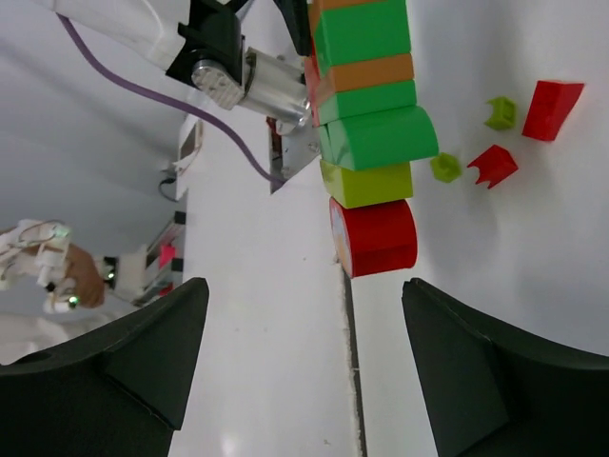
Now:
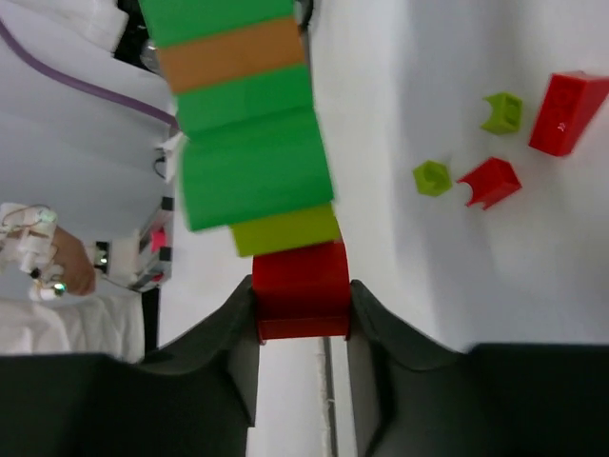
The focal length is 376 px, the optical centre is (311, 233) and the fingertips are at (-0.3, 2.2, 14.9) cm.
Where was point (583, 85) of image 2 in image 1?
[561, 87]
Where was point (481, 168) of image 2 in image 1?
[486, 153]
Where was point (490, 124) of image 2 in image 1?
[492, 120]
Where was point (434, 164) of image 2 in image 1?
[447, 155]
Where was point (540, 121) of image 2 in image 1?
[530, 115]
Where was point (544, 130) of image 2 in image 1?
[534, 122]
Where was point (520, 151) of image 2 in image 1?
[516, 142]
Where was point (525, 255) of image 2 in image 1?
[524, 221]
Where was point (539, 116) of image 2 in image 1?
[529, 112]
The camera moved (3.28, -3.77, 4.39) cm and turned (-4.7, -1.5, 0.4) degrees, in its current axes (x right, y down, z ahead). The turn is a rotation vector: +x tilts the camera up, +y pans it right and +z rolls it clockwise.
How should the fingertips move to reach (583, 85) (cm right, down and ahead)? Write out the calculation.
In image 1: (561, 87)
Lens distortion: small
With the camera's turn undone = (561, 87) rotated by (4.7, 1.5, -0.4) degrees = (584, 45)
Parallax in y = 45 − 85 = -40 px
Pixels from centre = 45 − 233 = -188 px
Depth = (focal length × move down − pixels from centre × move ahead) / parallax = (376 × (-3.77) − (-188) × 4.39) / (-40) = (-1417.52 − (-825.32)) / (-40) = -592.2 / (-40) = 14.8 cm
Right of the camera ≈ 10.9 cm
Down from the camera ≈ -6.0 cm
Offset = (right, down, depth) − fingertips = (10.9, -6.0, 14.8) − (-0.3, 2.2, 14.9) = (11.2, -8.2, -0.1) cm
Between the fingers? no
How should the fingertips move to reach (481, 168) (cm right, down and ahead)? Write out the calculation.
In image 1: (486, 153)
Lens distortion: small
With the camera's turn undone = (486, 153) rotated by (4.7, 1.5, -0.4) degrees = (501, 118)
Parallax in y = 118 − 168 = -50 px
Pixels from centre = 118 − 233 = -115 px
Depth = (focal length × move down − pixels from centre × move ahead) / parallax = (376 × (-3.77) − (-115) × 4.39) / (-50) = (-1417.52 − (-504.85)) / (-50) = -912.67 / (-50) = 18.3 cm
Right of the camera = (x − centre x) × depth / focal length = (481 − 311) × 18.3 / 376 = 8.3 cm
Down from the camera = (y − centre y) × depth / focal length = (168 − 233) × 18.3 / 376 = -3.2 cm
Offset = (right, down, depth) − fingertips = (8.3, -3.2, 18.3) − (-0.3, 2.2, 14.9) = (8.6, -5.4, 3.4) cm
Between the fingers? no
